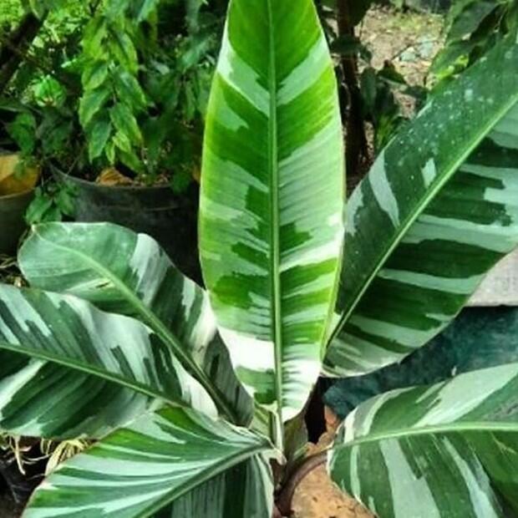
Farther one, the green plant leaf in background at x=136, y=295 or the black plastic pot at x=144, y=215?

black plastic pot

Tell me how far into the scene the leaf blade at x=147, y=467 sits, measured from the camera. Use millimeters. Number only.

1709

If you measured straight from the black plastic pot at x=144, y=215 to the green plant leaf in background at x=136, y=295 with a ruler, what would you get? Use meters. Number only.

0.606

